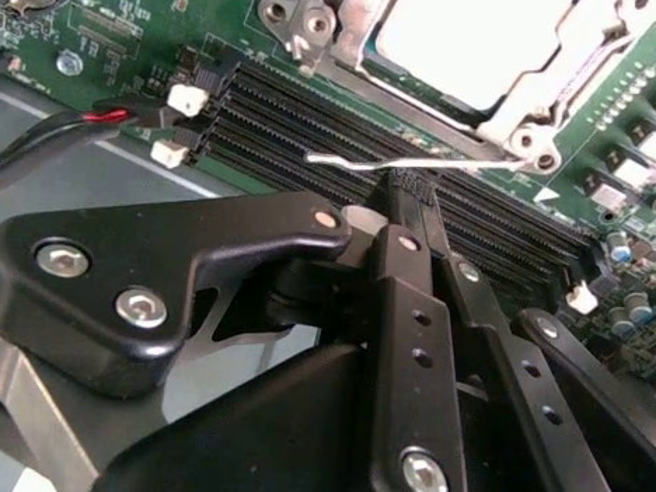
What's the depth of the spot at <642, 468> in this frame, in metres? Round it. Tell me briefly.
Answer: 0.09m from the camera.
Distance of the spot at <537, 370> from the lens, in metres? Round it. Tell me briefly.
Answer: Depth: 0.09m.
What's the z-distance of the spot at <342, 356> from the camera, in metres? Round it. Answer in a sentence.
Answer: I'd estimate 0.09m.
In this picture, how far from the camera is the spot at <73, 11>, in metres? Round it. Answer in a sentence.
Answer: It's roughly 0.17m from the lens.
Depth estimate for the locking lever at <467, 161>, please. Report lengths in metres. Round it. Tell me briefly.
Answer: About 0.18m from the camera.
In terms of distance from the camera, does the spot at <267, 334> exceed the spot at <166, 164>? (Y/N)
Answer: N
